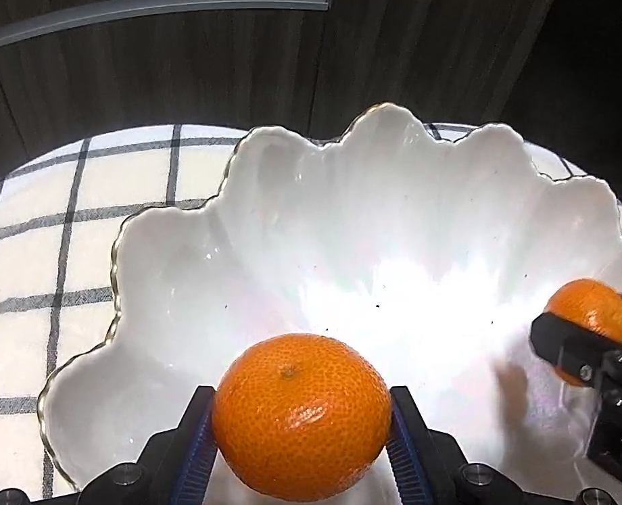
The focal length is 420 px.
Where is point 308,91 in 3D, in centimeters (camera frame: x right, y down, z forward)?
(-0.3, -30.7, 75.1)

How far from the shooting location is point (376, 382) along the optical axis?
0.335 feet

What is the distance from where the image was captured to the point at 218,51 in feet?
2.12

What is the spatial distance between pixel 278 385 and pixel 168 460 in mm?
31

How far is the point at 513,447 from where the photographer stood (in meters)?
0.16

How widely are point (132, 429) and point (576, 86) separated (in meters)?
0.78

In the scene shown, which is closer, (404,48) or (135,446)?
(135,446)

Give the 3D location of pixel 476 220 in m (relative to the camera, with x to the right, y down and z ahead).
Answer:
(0.087, -0.018, 0.207)

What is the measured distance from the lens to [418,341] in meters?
0.19

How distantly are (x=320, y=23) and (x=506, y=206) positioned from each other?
572 mm

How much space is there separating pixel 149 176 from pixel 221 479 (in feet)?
0.58

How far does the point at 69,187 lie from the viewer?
226 mm

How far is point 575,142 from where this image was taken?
1.990ft

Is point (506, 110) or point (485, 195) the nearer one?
point (485, 195)

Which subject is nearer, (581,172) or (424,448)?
(424,448)

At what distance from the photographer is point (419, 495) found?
0.235 feet

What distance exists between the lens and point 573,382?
0.13m

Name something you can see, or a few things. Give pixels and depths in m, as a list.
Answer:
- scalloped white ceramic bowl [374, 251]: 0.199 m
